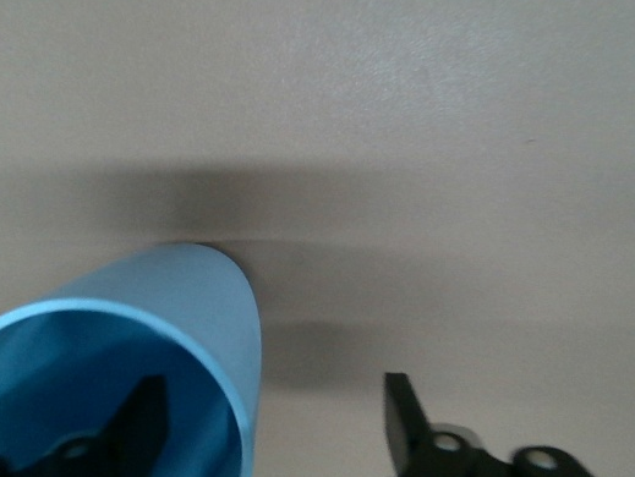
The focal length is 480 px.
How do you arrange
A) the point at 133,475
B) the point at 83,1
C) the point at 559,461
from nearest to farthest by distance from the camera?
the point at 559,461 < the point at 133,475 < the point at 83,1

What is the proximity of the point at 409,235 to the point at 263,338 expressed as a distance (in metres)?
0.081

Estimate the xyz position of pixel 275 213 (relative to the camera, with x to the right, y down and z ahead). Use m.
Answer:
(-0.018, -0.011, 0.206)

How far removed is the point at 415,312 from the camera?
21.7 centimetres

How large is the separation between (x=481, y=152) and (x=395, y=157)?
36 mm

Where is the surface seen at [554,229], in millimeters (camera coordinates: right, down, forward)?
(104, -4, 209)

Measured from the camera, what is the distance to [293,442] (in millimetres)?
232

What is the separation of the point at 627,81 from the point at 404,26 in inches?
3.75

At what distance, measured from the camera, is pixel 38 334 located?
0.155m

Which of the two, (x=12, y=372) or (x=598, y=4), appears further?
(x=598, y=4)

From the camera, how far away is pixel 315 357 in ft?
0.728

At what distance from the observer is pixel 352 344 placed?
220 millimetres

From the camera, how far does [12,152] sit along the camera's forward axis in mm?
198

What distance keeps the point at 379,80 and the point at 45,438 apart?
0.586ft

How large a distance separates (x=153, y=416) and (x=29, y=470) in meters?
0.036

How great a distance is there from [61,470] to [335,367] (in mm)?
136

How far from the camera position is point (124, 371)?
0.644ft

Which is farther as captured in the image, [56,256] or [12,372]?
[56,256]

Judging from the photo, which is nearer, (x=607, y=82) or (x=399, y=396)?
(x=399, y=396)

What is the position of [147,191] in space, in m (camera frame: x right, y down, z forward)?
(-0.074, -0.021, 0.203)

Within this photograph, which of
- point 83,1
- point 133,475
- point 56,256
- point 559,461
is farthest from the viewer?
point 56,256

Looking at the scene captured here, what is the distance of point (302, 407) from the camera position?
0.746ft

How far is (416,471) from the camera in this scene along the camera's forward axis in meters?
0.101
